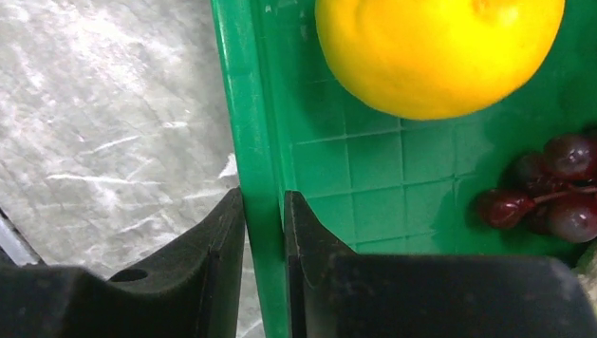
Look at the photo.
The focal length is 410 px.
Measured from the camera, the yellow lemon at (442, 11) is 10.8 cm away.
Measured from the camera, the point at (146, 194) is 19.9 cm away.
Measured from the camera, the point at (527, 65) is 12.0 cm away.
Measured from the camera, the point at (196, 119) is 19.0 cm away.
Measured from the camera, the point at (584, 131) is 19.6 cm away.
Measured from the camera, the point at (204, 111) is 18.8 cm away.
